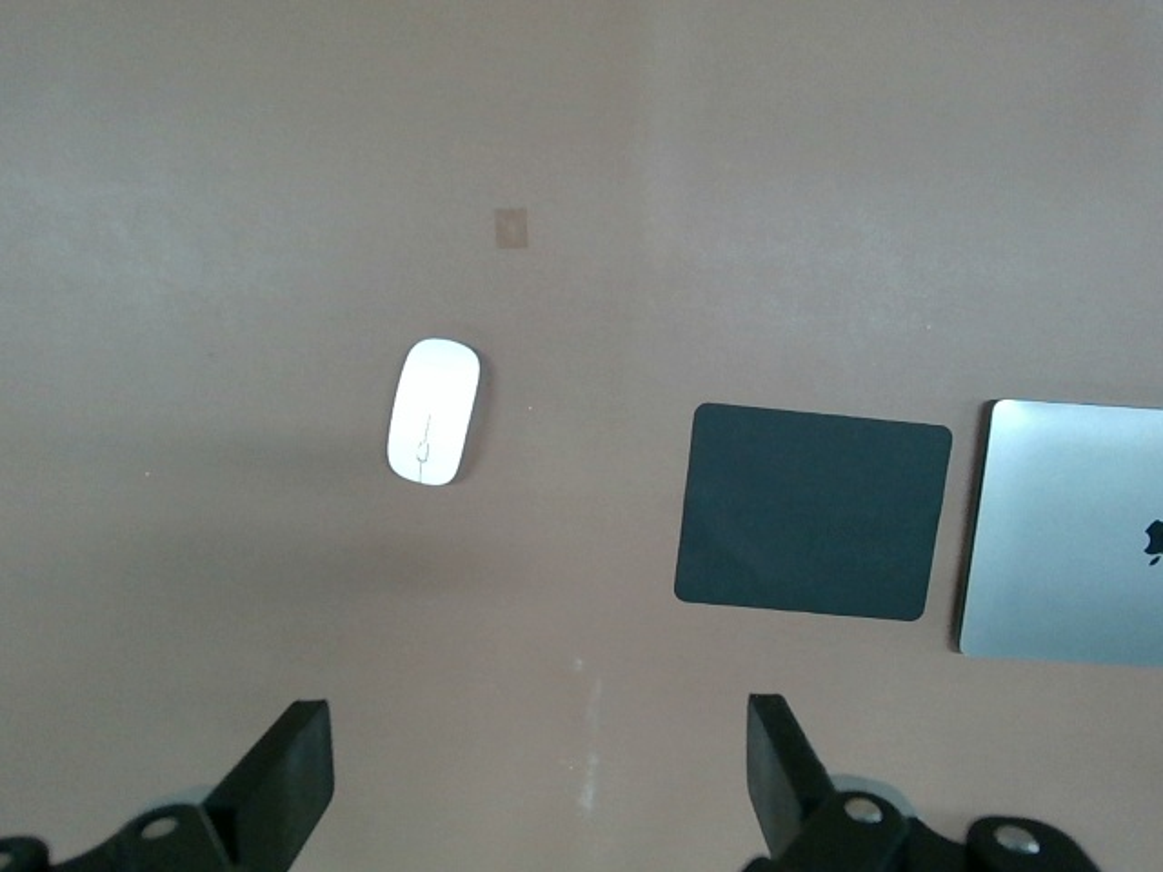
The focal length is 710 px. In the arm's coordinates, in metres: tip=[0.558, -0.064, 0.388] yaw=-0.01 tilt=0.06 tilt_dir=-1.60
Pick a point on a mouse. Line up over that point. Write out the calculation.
Mouse: at (433, 404)
Going straight down, the gripper lands at: (574, 449)
Offset right in the image ~ -0.105 m
Offset up in the image ~ 0.039 m
Image right, in the arm's axes = (cos(yaw), sin(yaw)) = (cos(-0.01), sin(-0.01)) = (1.000, -0.010)
Image up, in the arm's axes = (-sin(yaw), cos(yaw)) = (0.010, 1.000)
Move = offset right * image right + offset up * image up = -0.105 * (1.000, -0.010) + 0.039 * (0.010, 1.000) = (-0.105, 0.040) m
Goal = tip + move = (0.558, -0.064) + (-0.105, 0.040) = (0.453, -0.024) m
Length of the move = sqrt((-0.105)**2 + 0.040**2) = 0.112 m
Lined up to begin with (within 0.02 m)? 0.112 >= 0.02, so no
